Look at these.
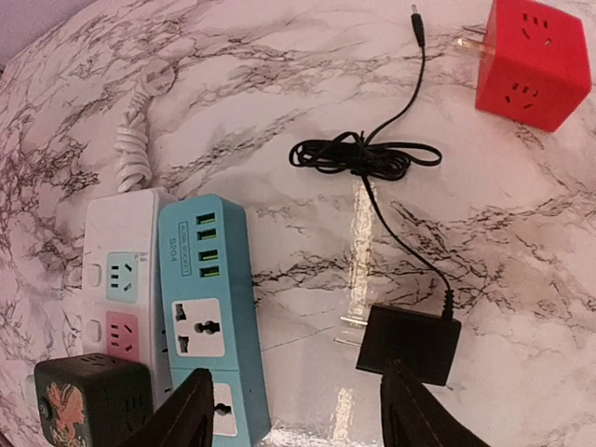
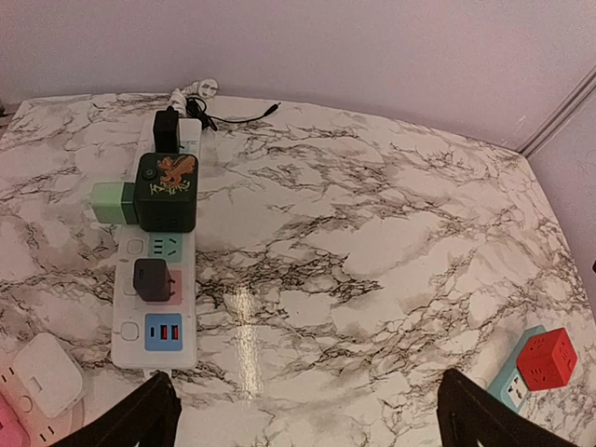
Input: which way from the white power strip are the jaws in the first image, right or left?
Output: right
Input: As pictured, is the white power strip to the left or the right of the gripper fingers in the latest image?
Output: left
